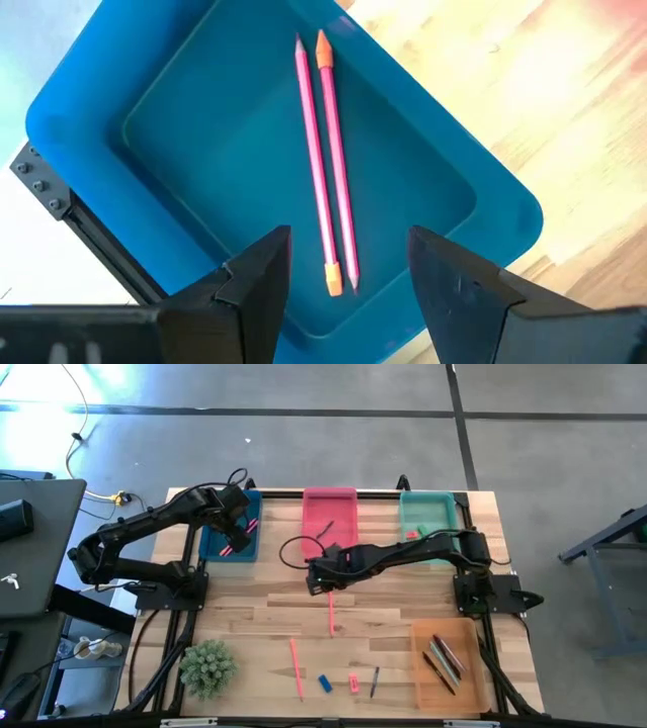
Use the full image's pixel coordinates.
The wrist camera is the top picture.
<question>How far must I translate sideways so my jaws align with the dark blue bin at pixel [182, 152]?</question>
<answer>12.4 centimetres left</answer>
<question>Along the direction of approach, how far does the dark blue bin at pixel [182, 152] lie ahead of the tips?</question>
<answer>15.5 centimetres</answer>
